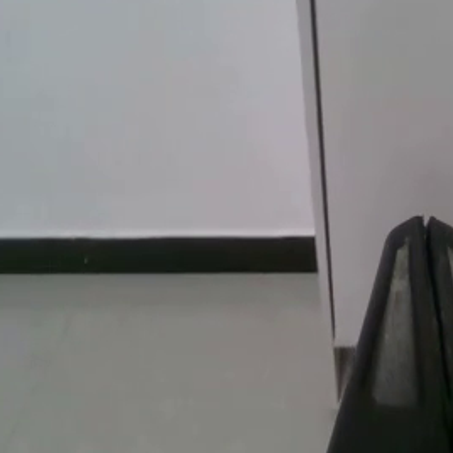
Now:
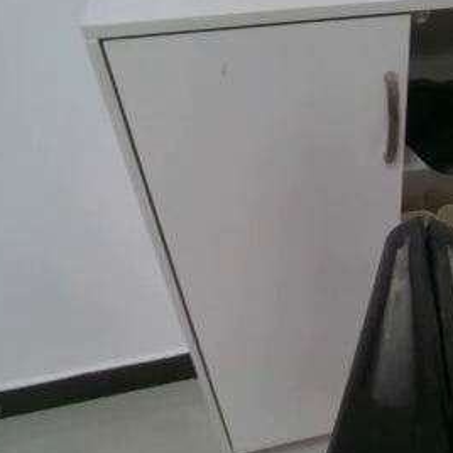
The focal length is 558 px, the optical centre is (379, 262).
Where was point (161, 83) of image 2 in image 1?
out of view
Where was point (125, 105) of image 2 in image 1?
out of view
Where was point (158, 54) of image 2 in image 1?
out of view
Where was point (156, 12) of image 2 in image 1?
out of view
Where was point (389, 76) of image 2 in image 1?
out of view
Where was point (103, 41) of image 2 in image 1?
out of view
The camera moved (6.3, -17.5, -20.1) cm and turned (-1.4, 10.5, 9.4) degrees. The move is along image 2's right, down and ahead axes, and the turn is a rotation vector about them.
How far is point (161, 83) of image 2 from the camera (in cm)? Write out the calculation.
In image 1: out of view, so can't triangulate
Depth by eye ≈ 38.7 cm
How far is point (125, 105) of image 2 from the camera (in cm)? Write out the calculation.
In image 1: out of view, so can't triangulate
Depth by eye ≈ 39.0 cm
